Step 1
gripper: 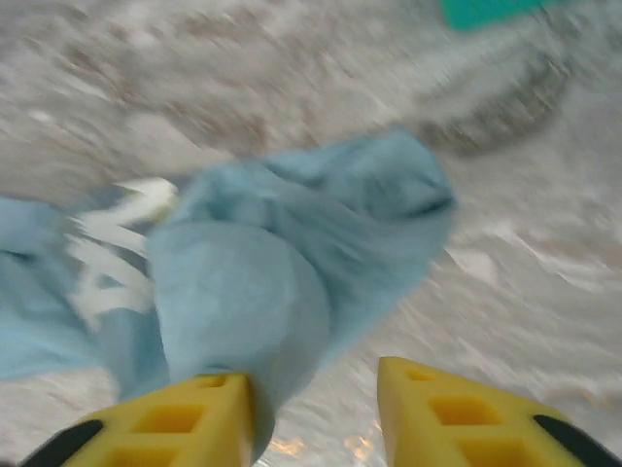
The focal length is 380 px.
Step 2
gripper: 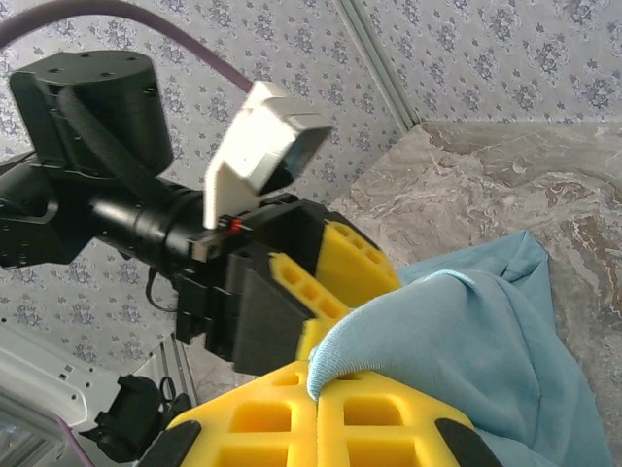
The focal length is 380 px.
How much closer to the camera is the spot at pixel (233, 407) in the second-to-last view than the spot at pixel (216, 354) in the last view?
122 mm
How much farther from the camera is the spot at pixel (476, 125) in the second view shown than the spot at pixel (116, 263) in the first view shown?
364 mm
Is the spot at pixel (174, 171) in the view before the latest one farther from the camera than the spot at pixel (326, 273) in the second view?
Yes
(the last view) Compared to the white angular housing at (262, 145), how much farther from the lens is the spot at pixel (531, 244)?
279 mm
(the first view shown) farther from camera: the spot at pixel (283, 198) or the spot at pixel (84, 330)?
The spot at pixel (84, 330)
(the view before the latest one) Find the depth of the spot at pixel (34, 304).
376 mm
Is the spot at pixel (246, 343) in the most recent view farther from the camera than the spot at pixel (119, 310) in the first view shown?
No
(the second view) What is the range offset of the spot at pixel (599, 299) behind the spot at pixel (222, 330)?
178 mm
